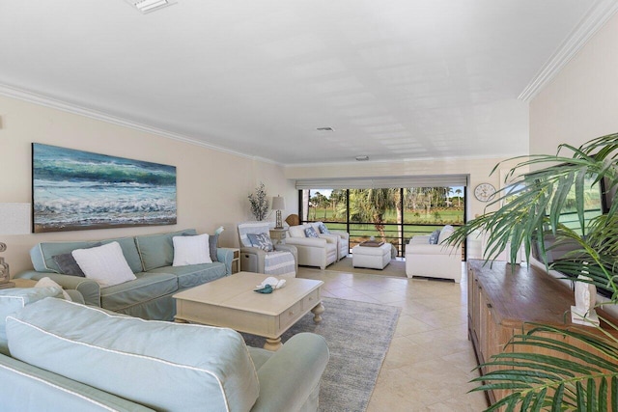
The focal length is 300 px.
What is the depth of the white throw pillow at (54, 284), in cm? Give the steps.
Edges: (34, 285), (71, 300)
Physical span ≈ 27.4 cm
Apparent span = √((71 - 34)² + (300 - 285)²) = 40 px
Depth = focal length × physical span / apparent span = 300 × 27.4 / 40 = 205.5 cm
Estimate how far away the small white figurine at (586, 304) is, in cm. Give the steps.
Edges: (581, 281), (585, 326)
Physical span ≈ 20.0 cm
Apparent span = √((585 - 581)² + (326 - 281)²) = 45 px
Depth = focal length × physical span / apparent span = 300 × 20.0 / 45 = 133.3 cm
